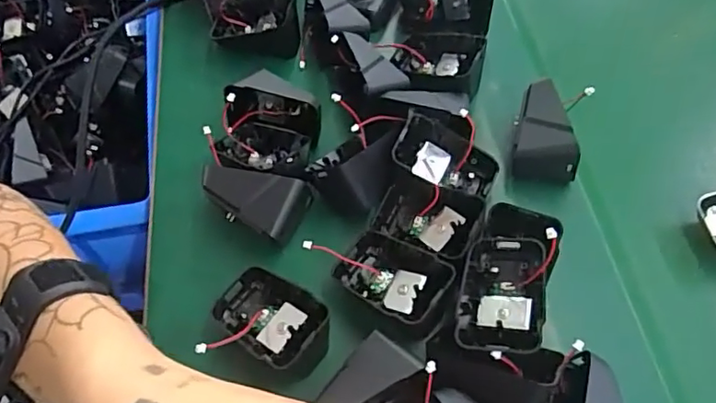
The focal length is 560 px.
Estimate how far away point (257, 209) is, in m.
0.342
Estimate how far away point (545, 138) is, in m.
0.365
